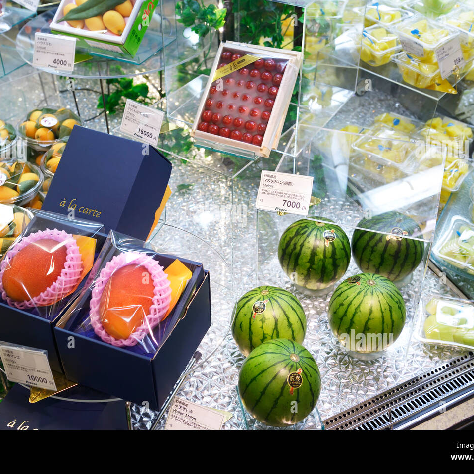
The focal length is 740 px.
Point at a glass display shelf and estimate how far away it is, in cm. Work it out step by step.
Pixel: (119, 64)
Edges: (18, 48), (207, 48)
Size in the image = 207 - 18 = 189 px
Actual size ≈ 46.1 cm
Distance from the camera = focal length · actual size / size in the image = 740 · 46.1 / 189 = 180.5 cm
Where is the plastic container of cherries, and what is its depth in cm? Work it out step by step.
Pixel: (246, 98)
Edges: (222, 148), (272, 47)
Size in the image = √((272 - 222)² + (148 - 47)²) = 113 px
Actual size ≈ 24.6 cm
Distance from the camera = focal length · actual size / size in the image = 740 · 24.6 / 113 = 161.1 cm
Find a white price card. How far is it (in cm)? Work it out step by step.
Pixel: (193, 416)
Edges: (168, 415), (228, 418)
Size in the image = √((228 - 168)² + (418 - 415)²) = 60 px
Actual size ≈ 11.0 cm
Distance from the camera = focal length · actual size / size in the image = 740 · 11.0 / 60 = 135.7 cm
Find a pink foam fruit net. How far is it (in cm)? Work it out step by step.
Pixel: (154, 308)
Edges: (111, 344), (149, 256)
Size in the image = √((149 - 111)² + (344 - 256)²) = 96 px
Actual size ≈ 16.3 cm
Distance from the camera = focal length · actual size / size in the image = 740 · 16.3 / 96 = 125.6 cm
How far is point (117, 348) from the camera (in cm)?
119.6
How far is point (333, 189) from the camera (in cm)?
156.1
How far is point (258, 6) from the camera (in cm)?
173.1
